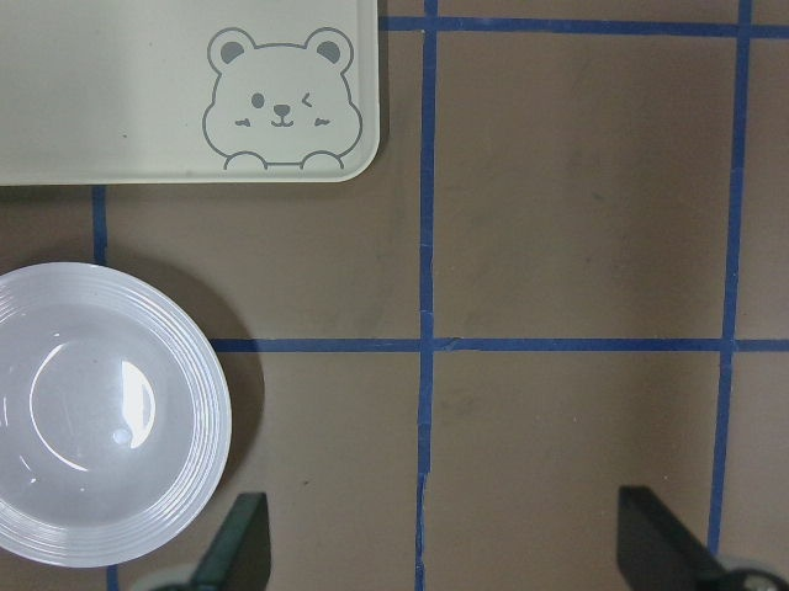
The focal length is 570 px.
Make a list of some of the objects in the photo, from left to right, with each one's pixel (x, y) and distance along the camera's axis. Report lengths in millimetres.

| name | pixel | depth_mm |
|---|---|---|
| white tray | [93, 91] | 412 |
| white plastic plate | [115, 421] | 433 |

